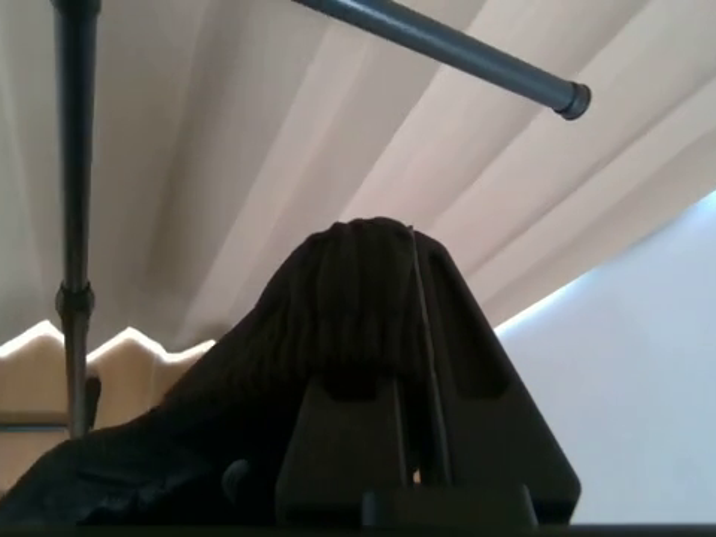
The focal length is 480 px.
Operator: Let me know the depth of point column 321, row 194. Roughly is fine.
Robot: Approx. 83 cm.
